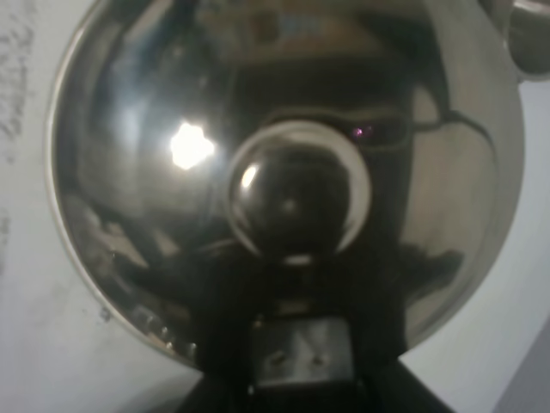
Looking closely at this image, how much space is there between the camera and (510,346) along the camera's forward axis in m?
0.42

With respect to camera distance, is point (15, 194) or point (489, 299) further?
point (489, 299)

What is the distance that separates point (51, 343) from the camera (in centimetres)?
22.9

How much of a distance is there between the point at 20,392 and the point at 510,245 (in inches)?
11.85

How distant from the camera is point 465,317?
0.38 metres

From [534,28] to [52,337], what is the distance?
9.74 inches

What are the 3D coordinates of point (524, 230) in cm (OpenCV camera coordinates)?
(16.5, 1.5, 35.1)

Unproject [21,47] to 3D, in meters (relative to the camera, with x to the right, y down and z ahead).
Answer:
(-0.080, -0.050, 0.167)

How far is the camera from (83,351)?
23.9 centimetres

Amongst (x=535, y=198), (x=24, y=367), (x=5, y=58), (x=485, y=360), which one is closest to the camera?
(x=5, y=58)

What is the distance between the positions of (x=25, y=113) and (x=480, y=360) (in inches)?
14.74

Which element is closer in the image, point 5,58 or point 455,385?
point 5,58

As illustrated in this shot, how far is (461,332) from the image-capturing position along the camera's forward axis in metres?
0.39

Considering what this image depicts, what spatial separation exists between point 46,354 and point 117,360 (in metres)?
0.03

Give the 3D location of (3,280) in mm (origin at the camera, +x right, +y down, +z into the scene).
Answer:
(-105, 28, 204)

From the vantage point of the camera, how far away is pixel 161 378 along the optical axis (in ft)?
0.88

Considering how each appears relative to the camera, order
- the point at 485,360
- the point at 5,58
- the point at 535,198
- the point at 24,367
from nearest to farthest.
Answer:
the point at 5,58
the point at 24,367
the point at 535,198
the point at 485,360

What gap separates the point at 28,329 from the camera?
0.22m

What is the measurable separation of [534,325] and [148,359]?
0.31 metres

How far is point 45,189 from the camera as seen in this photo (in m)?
0.19

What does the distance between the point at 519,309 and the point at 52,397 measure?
0.33m

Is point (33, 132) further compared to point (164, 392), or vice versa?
point (164, 392)

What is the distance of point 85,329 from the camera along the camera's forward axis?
0.23 metres
